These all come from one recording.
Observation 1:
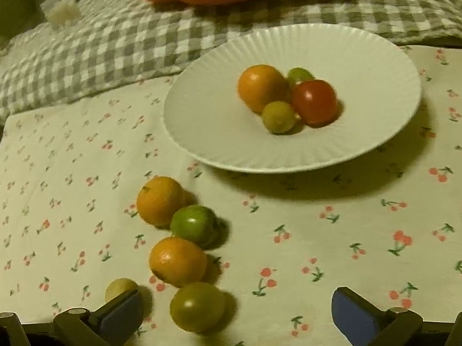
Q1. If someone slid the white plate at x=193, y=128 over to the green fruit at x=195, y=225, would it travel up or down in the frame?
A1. Down.

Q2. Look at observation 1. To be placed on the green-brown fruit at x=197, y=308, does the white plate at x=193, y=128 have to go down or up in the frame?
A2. Down.

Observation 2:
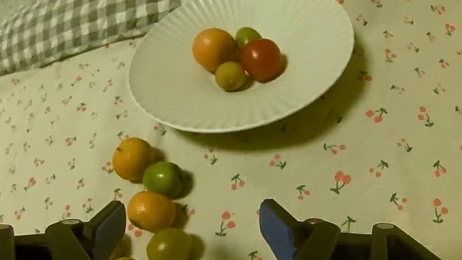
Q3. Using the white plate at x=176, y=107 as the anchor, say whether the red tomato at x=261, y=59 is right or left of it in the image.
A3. Right.

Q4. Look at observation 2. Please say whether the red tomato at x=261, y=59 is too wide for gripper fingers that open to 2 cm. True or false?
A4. True.

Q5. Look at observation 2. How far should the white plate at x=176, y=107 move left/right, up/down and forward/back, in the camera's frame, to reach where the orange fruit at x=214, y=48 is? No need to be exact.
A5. Right 3 cm / up 6 cm / forward 2 cm.

